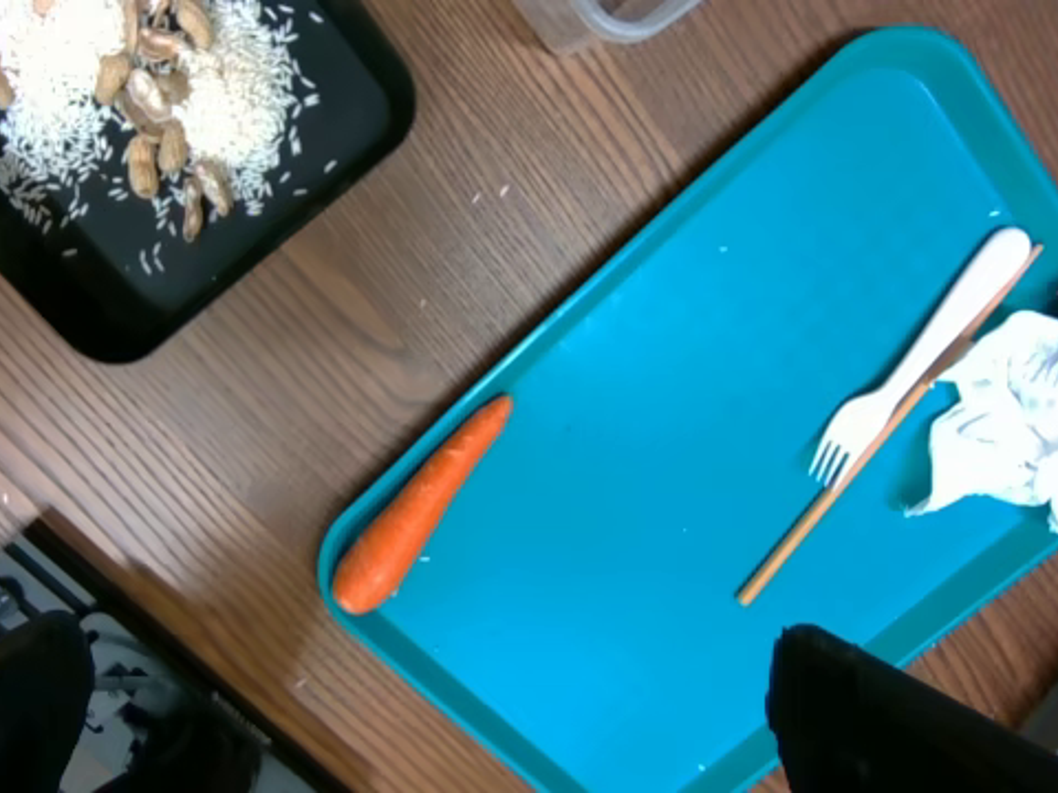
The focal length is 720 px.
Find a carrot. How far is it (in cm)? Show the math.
Pixel: (373, 569)
Edges: (342, 607), (510, 397)
Span in the image = √((510 - 342)² + (607 - 397)²) = 269 px
Actual span ≈ 13.6 cm
Distance from the camera = focal length × actual span / span in the image = 720 × 13.6 / 269 = 36.4 cm
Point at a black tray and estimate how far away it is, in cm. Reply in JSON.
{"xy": [113, 307], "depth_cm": 34.2}
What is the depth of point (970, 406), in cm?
37.5
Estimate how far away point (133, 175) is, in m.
0.32
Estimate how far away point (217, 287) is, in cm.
34.1
